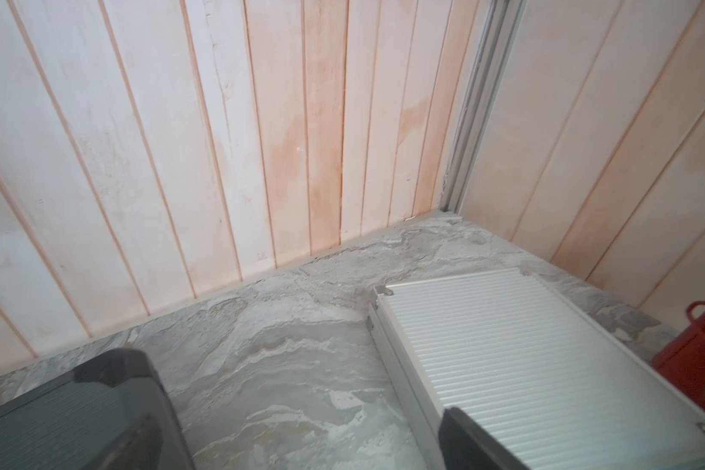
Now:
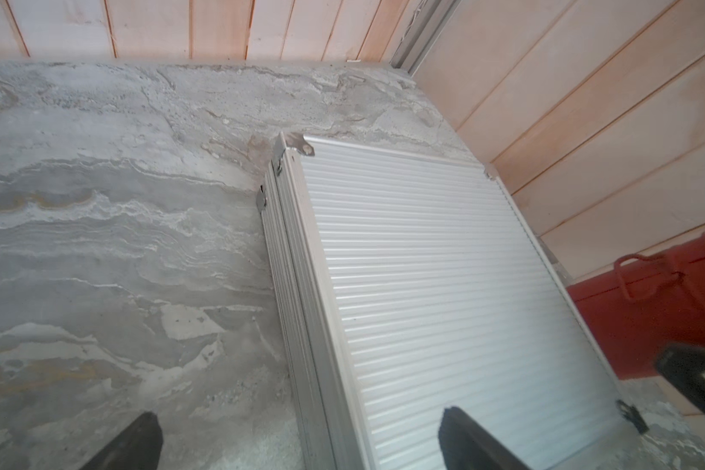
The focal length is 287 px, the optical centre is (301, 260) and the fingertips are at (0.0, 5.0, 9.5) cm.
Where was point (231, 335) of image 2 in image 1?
[369, 405]
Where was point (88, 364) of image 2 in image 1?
[301, 423]
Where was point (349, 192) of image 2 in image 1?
[419, 309]
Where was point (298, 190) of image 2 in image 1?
[391, 317]
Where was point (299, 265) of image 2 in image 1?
[403, 362]
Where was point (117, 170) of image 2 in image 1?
[293, 325]
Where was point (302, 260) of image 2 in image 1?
[404, 359]
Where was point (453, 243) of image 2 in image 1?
[508, 329]
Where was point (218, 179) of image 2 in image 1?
[342, 318]
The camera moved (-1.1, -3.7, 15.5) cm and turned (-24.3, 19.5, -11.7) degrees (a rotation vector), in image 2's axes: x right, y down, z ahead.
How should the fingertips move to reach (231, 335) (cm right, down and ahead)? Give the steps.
Match in image 1: (369, 405)
Lens distortion: small, but non-square pixels can throw off triangulation
Estimated depth: about 17.4 cm
Right of the camera: about -4.2 cm
Down from the camera: about 4.2 cm
Offset = (right, down, depth) - fingertips = (-4.2, 4.2, 17.4) - (0.0, 5.0, 9.5) = (-4.2, -0.8, 7.9) cm
Would closing now pinch that exact spot? no
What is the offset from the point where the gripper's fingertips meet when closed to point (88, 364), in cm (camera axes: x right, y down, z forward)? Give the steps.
Match in image 1: (301, 423)
Lens distortion: small
Corrected for the turn = (301, 423) rotated by (24.3, -19.5, 11.7) degrees = (185, 279)
Disparity in x = 185 - 88 = 97 px
Pixels from centre = 185 - 301 = -116 px
Depth = (focal length * move right - pixels from centre * move ahead) / disparity = (287 * (-1.1) - (-116) * 15.5) / 97 = (-315.7 - (-1798)) / 97 = 1482.3 / 97 = 15.3 cm
Right of the camera: about -11.4 cm
Down from the camera: about 5.2 cm
Offset = (right, down, depth) - fingertips = (-11.4, 5.2, 15.3) - (0.0, 5.0, 9.5) = (-11.4, 0.2, 5.8) cm
Would closing now pinch that exact spot? no
